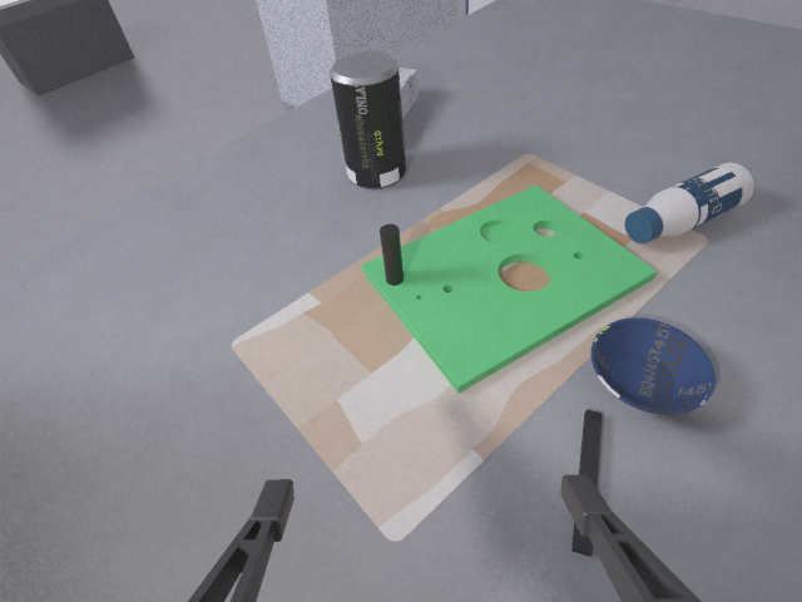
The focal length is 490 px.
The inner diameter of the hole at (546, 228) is 2.3 cm.
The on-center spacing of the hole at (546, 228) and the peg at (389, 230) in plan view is 15.3 cm.
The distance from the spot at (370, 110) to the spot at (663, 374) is 33.8 cm.
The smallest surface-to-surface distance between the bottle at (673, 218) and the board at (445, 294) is 1.6 cm.
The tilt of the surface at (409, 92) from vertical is 1 deg.
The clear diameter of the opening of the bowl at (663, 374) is 7.6 cm.
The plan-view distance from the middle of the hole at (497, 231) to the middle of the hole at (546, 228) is 4.5 cm.
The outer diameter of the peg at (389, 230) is 1.6 cm.
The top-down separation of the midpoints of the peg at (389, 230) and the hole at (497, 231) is 11.2 cm.
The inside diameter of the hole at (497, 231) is 3.3 cm.
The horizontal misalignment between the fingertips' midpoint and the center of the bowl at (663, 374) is 20.3 cm.
